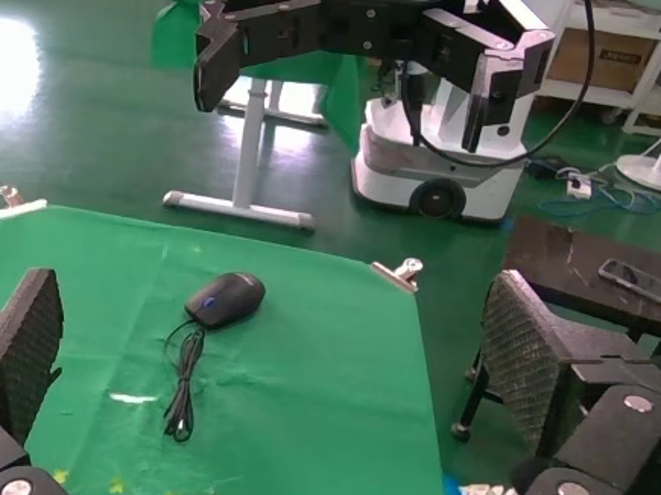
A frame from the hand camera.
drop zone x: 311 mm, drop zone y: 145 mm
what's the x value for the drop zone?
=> 311 mm
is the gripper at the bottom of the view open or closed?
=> it's open, with its two fingers spread wide apart at the left and right edges.
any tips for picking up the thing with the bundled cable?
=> grip it gently around the sides of its body and keep the fingers clear of the cable so it doesn't snag.
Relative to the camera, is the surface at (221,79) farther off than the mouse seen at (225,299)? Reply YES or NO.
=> NO.
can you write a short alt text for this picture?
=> a black wired computer mouse with a blue scroll wheel sits on a green cloth, with robot gripper parts around the edges and a white mobile base behind.
